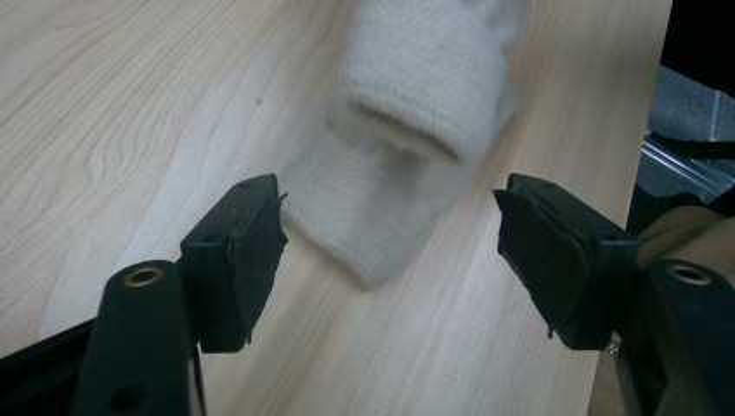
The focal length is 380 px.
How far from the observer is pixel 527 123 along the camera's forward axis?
9.92 inches

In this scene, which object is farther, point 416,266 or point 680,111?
point 680,111

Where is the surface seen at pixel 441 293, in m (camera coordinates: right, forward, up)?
(0.039, 0.198, -0.045)

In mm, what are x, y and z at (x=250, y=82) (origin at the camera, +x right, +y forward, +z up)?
(-70, 225, 76)

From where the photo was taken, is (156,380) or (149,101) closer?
(156,380)

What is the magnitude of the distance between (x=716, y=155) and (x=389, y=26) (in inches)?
50.59

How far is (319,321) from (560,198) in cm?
12.8

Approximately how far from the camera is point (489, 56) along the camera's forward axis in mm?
149

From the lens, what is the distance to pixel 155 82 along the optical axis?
0.214 metres

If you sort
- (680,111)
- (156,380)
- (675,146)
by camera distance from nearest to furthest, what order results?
(156,380)
(675,146)
(680,111)

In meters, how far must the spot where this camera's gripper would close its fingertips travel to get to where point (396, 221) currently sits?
0.084

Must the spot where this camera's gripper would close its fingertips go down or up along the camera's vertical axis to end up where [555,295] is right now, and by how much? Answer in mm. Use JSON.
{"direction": "down", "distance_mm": 24}

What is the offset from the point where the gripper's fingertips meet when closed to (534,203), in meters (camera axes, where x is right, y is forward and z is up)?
(0.036, -0.017, -0.004)

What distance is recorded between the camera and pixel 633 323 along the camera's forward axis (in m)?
0.070

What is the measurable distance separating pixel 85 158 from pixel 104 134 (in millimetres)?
16

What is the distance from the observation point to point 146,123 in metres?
0.204

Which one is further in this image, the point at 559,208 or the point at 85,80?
the point at 85,80

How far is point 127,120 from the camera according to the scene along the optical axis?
0.203 meters

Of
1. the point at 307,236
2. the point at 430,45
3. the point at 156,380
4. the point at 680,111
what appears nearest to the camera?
the point at 156,380

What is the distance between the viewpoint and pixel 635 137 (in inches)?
10.45

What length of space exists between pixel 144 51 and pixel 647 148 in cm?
124.6

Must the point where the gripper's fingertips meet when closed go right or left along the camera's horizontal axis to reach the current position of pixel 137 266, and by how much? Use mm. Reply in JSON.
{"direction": "left", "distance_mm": 51}

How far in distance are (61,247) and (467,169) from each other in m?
0.213

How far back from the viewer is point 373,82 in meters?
0.134

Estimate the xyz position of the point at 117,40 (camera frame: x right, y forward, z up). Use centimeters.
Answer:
(-14.8, 22.0, 9.9)

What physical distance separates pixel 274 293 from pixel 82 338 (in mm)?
118

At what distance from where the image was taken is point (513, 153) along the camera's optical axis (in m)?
0.241
